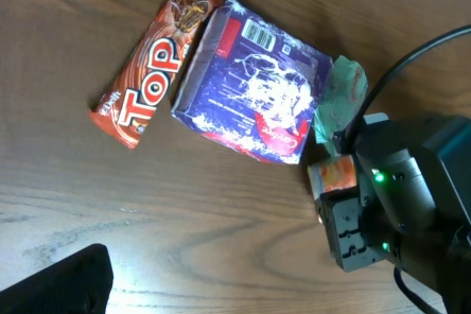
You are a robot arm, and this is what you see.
Query: How much more forward travel do the fingers need to be level with the purple foil packet?
A) 52 millimeters
B) 238 millimeters
C) 112 millimeters
Result: B
Query: Find the gripper-frame vertical offset from the pointing axis to the barcode at (256, 34).
A) 22 millimeters up
B) 22 millimeters down
Result: A
Query: Left/right offset of the orange snack pack at (121, 115) with respect to the end effector?
A) 134 millimeters to the right
B) 134 millimeters to the left
Result: B
Query: how far sideways is the barcode at (256, 34) from the tool tip
(in millimeters)
Result: 17 millimeters to the left
Query: how far do the fingers have to go forward to get to the orange snack pack at (121, 115)
A) 211 millimeters
B) 101 millimeters
Result: A
